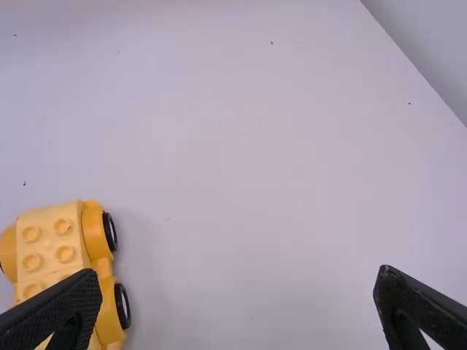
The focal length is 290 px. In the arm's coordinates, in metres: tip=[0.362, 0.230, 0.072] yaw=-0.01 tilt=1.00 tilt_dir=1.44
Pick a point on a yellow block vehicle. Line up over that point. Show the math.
Yellow block vehicle: at (52, 242)
Going straight down, the gripper lands at: (207, 315)
Gap right in the image ≈ -0.091 m
Gap up in the image ≈ 0.033 m
Image right, in the arm's axes = (cos(yaw), sin(yaw)) = (cos(-0.01), sin(-0.01)) = (1.000, -0.010)
Image up, in the arm's axes = (-sin(yaw), cos(yaw)) = (0.010, 1.000)
Move = gap right * image right + gap up * image up = -0.091 * (1.000, -0.010) + 0.033 * (0.010, 1.000) = (-0.091, 0.034) m
New position = tip + move = (0.362, 0.230) + (-0.091, 0.034) = (0.271, 0.264) m
Distance to move = sqrt((-0.091)^2 + 0.034^2) = 0.097 m
Lined up to begin with (within 0.02 m)? 0.097 >= 0.02, so no
